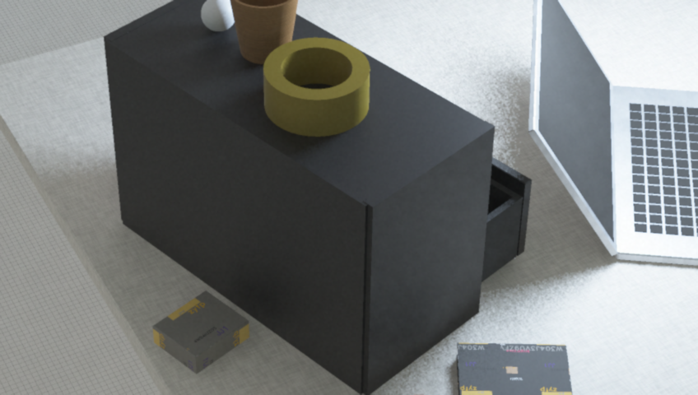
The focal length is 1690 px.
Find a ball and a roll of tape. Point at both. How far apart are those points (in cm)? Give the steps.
Ball: pixel (217, 15), depth ≈ 189.8 cm
Roll of tape: pixel (314, 103), depth ≈ 175.2 cm
Offset in the image plane ≈ 15.4 cm
Depth offset = 189.8 − 175.2 = 14.6 cm
Total distance = √(offset in the image plane² + depth offset²) = √(15.4² + 14.6²) = 21.2 cm
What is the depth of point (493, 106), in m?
2.280
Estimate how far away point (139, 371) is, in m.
2.742
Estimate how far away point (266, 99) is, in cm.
179.7
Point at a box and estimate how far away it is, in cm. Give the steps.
Pixel: (201, 332)
Edge pixels: (169, 353), (232, 309)
Span in pixels = √((232 − 169)² + (353 − 309)²) = 77 px
Real span ≈ 8.7 cm
Distance = focal length × real span ÷ span in pixels = 1690 × 8.7 ÷ 77 = 190.9 cm
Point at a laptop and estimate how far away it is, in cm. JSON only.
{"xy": [615, 145], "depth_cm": 220.0}
